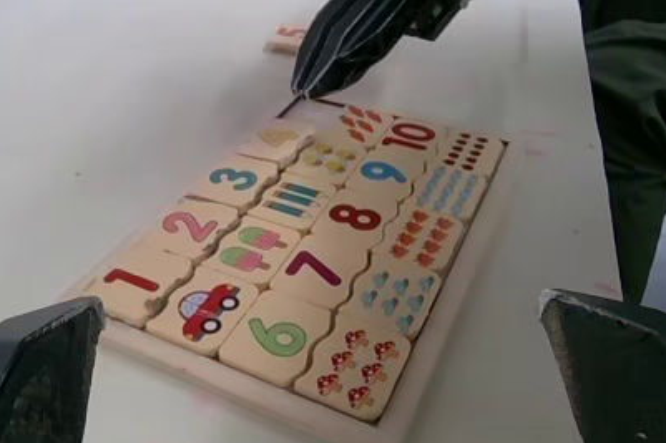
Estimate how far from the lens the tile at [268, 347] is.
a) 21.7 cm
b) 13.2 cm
a) 21.7 cm
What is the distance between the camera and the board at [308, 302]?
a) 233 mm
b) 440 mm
a) 233 mm
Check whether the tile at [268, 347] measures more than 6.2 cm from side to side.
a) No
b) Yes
a) No
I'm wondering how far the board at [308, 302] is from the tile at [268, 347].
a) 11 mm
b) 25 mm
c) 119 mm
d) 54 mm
b) 25 mm
